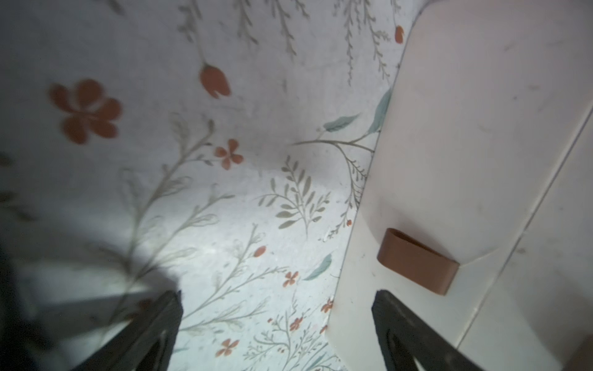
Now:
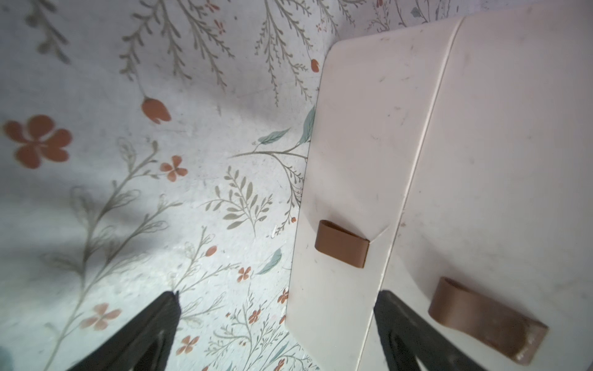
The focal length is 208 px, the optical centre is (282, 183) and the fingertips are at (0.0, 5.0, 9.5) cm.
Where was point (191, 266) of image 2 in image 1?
[238, 266]
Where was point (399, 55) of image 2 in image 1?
[542, 14]
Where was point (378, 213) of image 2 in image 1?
[479, 230]
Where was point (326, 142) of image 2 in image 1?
[403, 133]
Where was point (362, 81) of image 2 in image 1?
[471, 51]
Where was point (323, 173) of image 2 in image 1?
[396, 171]
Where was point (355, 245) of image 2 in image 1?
[438, 266]
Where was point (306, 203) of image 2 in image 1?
[367, 205]
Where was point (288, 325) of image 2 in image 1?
[328, 336]
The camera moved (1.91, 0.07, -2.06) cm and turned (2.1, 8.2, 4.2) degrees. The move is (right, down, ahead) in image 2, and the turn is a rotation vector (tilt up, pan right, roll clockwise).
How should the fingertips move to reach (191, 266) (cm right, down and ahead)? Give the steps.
Same point in image 1: (238, 266)
Lens distortion: small
With the camera's turn undone = (238, 266) rotated by (-2.1, -8.2, -4.2) degrees = (212, 283)
Disparity in x = 212 - 191 = 21 px
Pixels from centre = 212 - 282 = -70 px
Depth = (focal length · move right - pixels from centre · move ahead) / disparity = (208 · 1.91 - (-70) · (-2.06)) / 21 = (397.28 - 144.2) / 21 = 253.08 / 21 = 12.1 cm
Right of the camera ≈ -5.2 cm
Down from the camera ≈ 4.5 cm
From the fingertips = (right, down, depth) - fingertips = (-5.2, 4.5, 12.1) - (0.0, 5.0, 9.5) = (-5.2, -0.5, 2.6) cm
Is that point where the fingertips would close? no
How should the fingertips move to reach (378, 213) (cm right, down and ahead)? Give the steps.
Same point in image 1: (479, 230)
Lens distortion: small
With the camera's turn undone = (479, 230) rotated by (-2.1, -8.2, -4.2) degrees = (433, 220)
Disparity in x = 433 - 378 = 55 px
Pixels from centre = 433 - 282 = 151 px
Depth = (focal length · move right - pixels from centre · move ahead) / disparity = (208 · 1.91 - 151 · (-2.06)) / 55 = (397.28 - (-311.06)) / 55 = 708.34 / 55 = 12.9 cm
Right of the camera ≈ 6.0 cm
Down from the camera ≈ 1.7 cm
From the fingertips = (right, down, depth) - fingertips = (6.0, 1.7, 12.9) - (0.0, 5.0, 9.5) = (6.0, -3.3, 3.4) cm
Is that point where the fingertips would close? no
